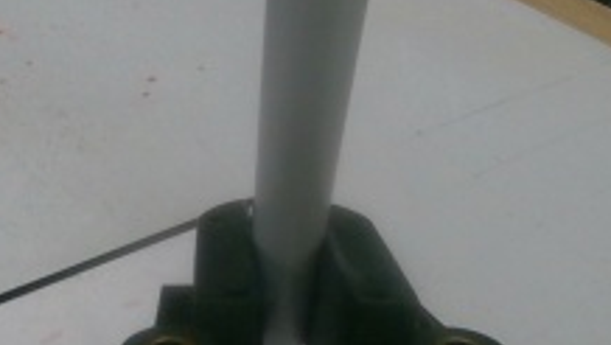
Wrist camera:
Depth estimate for point (60,40), please. Report lengths in millimetres. Digits only. 274
How far is point (592,273) from me, looking through this camera in millimetres? Digits only. 208
I want to know how far point (7,88) is from point (107,116). Report lengths in millimetres. Digits only. 46
How far does point (107,116) lie from the point of view of this shot in millimetres? Digits only. 235
What's the additional depth of point (7,88) compared with point (133,267) in millimetres? Digits only. 67
